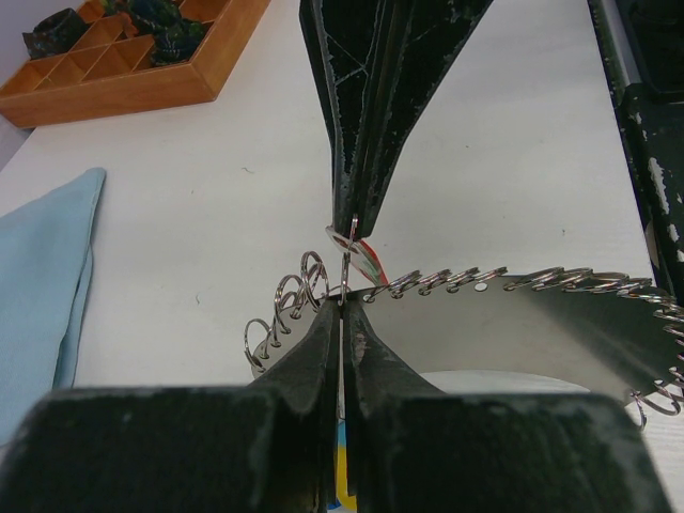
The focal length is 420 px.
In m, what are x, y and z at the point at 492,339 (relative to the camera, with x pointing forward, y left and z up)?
(0.156, -0.054, -0.031)

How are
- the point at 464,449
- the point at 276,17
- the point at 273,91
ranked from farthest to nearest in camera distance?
the point at 276,17 > the point at 273,91 > the point at 464,449

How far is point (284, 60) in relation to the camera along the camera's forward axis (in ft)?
1.60

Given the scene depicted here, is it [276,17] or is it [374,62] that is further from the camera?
[276,17]

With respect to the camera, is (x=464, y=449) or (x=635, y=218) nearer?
(x=464, y=449)

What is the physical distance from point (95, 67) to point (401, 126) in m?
0.56

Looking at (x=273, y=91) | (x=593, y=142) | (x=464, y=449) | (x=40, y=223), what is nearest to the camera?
(x=464, y=449)

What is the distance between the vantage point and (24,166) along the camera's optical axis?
525 mm

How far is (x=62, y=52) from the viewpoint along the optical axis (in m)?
0.58

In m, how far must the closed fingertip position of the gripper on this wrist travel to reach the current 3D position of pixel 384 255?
0.15

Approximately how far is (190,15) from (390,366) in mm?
622

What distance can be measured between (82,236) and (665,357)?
441 mm

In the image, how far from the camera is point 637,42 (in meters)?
0.33

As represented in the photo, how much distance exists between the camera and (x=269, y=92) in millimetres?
457

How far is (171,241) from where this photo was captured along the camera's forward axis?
1.206ft

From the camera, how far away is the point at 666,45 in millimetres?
319

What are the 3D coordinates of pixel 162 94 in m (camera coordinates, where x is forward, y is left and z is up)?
(0.483, 0.217, 0.188)

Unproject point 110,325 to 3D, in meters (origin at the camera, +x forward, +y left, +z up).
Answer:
(0.333, 0.191, -0.056)

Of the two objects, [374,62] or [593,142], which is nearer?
[374,62]

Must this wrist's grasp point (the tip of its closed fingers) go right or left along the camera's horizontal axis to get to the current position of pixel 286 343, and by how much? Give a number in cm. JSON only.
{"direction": "left", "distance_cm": 2.2}

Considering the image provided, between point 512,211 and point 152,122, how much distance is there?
0.42 metres

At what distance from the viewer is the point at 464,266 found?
27.3 cm

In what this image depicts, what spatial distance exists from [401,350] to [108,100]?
20.54 inches

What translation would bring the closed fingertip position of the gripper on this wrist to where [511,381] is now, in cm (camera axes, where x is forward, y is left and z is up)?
(7.7, -9.1, -4.9)

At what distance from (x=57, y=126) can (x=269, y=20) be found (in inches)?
12.72

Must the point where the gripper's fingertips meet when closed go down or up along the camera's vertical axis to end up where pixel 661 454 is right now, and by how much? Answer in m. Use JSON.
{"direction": "down", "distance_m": 0.073}

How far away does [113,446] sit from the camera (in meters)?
0.03
